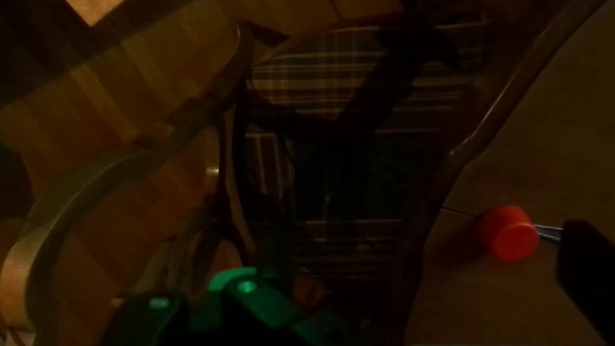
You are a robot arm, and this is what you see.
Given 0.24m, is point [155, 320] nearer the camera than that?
Yes
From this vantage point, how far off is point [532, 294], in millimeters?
578mm
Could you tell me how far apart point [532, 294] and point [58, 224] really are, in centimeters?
51.0cm
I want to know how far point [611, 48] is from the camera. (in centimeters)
44.0cm
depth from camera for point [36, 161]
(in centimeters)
130.6cm
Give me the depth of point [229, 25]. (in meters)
1.152m
